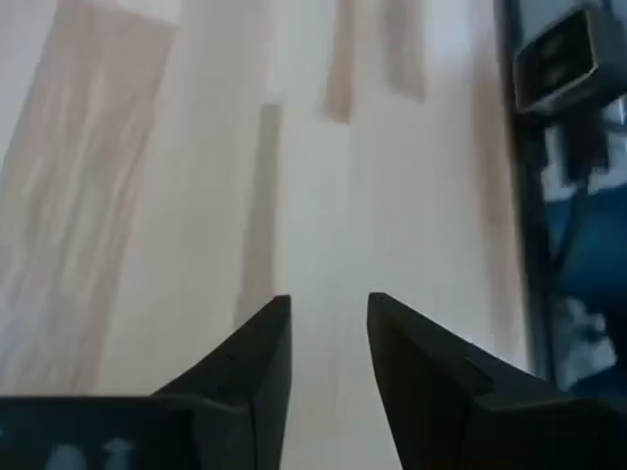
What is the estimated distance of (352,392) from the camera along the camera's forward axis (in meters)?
0.165

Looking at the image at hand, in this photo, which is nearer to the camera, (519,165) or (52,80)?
(52,80)

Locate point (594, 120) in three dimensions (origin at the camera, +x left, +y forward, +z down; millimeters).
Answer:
(-145, 225, -59)

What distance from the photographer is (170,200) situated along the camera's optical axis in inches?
6.30

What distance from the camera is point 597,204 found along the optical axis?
253 millimetres

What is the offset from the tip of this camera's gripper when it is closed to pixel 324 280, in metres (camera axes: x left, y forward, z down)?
(-0.001, 0.065, -0.002)

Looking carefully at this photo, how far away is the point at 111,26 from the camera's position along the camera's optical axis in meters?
0.171

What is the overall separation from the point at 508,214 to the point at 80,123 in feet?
0.670

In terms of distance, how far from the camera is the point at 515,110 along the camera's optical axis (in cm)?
25.0

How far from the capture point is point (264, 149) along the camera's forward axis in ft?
0.597

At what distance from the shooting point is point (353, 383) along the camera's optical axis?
16.7 centimetres

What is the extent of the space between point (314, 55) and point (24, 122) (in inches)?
5.11

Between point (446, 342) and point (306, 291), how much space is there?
97mm

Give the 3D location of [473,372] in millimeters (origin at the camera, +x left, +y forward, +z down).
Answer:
(-24, 66, 21)

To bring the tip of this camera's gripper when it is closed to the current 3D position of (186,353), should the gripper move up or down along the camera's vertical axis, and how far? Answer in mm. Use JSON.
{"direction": "down", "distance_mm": 22}

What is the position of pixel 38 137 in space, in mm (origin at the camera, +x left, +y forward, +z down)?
(101, 148, -36)

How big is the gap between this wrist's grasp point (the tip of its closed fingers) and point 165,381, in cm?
7.0

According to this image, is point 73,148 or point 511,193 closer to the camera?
point 73,148

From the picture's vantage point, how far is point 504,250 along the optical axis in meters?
0.217

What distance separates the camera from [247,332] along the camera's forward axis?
0.265ft

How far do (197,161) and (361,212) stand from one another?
74mm

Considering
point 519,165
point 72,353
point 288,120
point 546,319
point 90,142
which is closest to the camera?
point 72,353

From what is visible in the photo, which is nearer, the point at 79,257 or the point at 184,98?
the point at 79,257

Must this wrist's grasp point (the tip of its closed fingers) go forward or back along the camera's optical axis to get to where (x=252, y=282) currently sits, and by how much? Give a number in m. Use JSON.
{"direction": "forward", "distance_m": 0.053}

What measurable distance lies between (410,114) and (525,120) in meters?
0.075

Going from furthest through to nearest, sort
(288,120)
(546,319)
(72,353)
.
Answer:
(546,319)
(288,120)
(72,353)

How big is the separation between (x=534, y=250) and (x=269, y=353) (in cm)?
19.6
